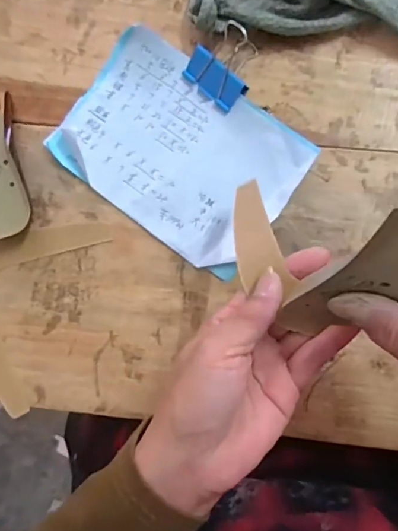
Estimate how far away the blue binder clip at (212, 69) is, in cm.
34.1
